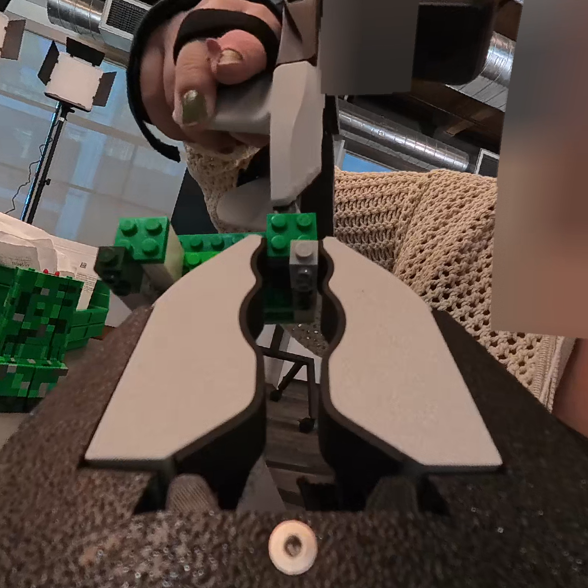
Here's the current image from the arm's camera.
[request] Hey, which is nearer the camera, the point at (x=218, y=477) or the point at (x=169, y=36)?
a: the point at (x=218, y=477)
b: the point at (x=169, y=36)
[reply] a
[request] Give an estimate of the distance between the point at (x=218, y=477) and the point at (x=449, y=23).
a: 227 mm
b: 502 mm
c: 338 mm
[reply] a
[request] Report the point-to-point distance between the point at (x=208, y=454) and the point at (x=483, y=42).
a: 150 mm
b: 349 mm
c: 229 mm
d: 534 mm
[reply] c
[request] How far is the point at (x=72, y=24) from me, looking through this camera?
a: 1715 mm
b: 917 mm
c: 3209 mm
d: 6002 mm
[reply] c
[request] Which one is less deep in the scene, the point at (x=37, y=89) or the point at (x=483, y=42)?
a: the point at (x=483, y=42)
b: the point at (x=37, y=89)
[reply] a
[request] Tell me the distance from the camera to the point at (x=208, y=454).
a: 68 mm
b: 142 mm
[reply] a
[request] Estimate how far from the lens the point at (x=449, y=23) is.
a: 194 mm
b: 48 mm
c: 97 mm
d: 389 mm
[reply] a
